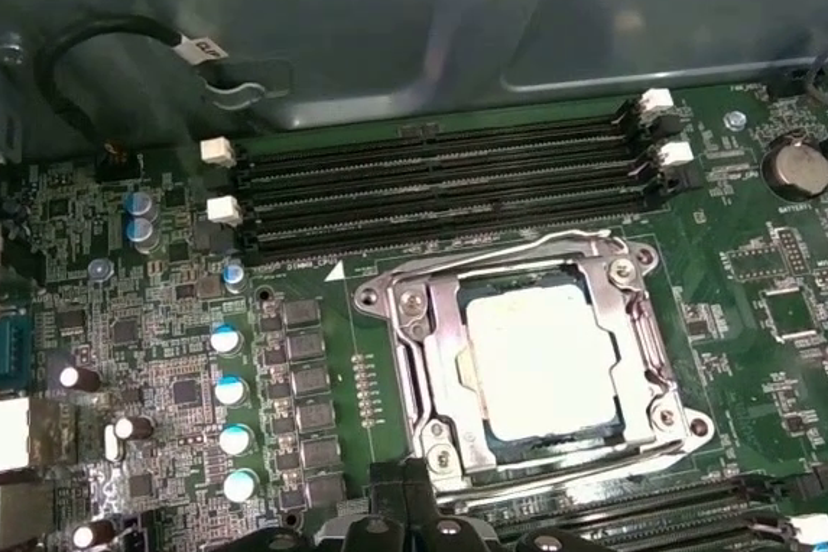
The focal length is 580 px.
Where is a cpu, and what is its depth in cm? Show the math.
Pixel: (541, 359)
Edges: (533, 288), (556, 433)
Size in pixels = √((556 - 533)² + (433 - 288)²) = 147 px
True size ≈ 4.3 cm
Depth = focal length × true size / size in pixels = 580 × 4.3 / 147 = 17.0 cm
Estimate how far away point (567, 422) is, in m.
0.166
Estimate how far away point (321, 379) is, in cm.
16.6
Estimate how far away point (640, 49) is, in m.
0.190
